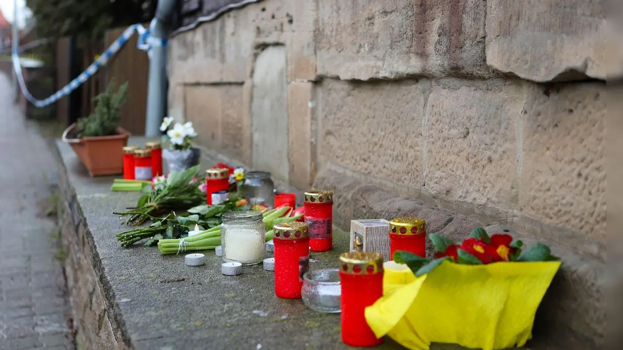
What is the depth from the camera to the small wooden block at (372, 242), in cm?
234.0
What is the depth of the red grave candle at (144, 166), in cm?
431.6
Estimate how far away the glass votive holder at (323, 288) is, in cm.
201.4
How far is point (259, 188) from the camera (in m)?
3.578
